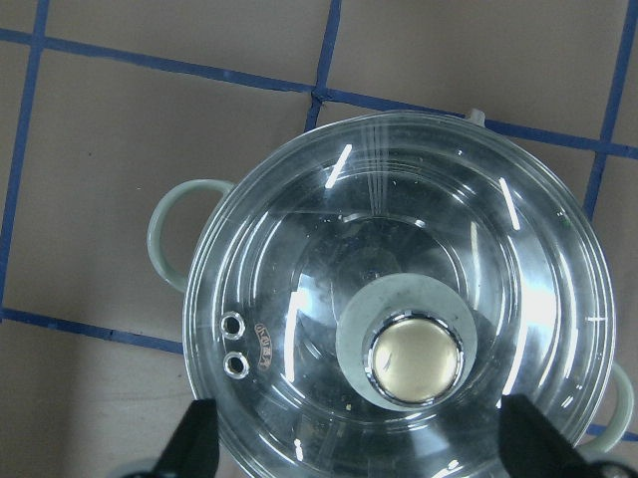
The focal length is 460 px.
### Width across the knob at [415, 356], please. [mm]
39

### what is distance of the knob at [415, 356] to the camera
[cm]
20.2

